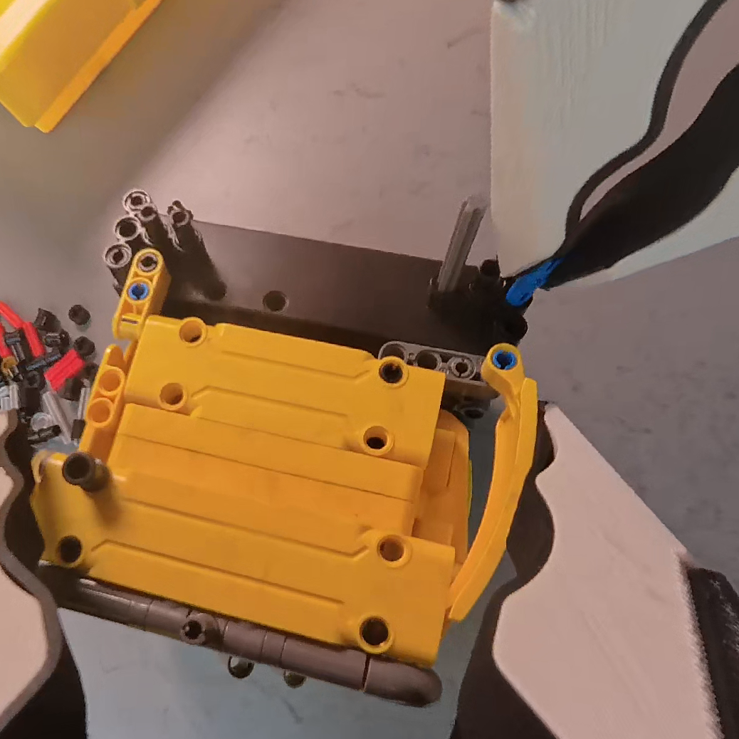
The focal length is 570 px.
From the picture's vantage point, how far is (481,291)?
0.145 m

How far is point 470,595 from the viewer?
0.113 meters

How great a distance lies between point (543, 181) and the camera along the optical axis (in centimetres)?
9.9

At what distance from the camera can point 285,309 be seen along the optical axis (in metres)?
0.149

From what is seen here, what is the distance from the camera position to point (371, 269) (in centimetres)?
15.4

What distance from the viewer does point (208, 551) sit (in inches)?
4.29

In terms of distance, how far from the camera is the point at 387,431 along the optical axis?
5.10 inches

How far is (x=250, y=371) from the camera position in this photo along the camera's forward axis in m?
0.133

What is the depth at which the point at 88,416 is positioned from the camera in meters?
0.127
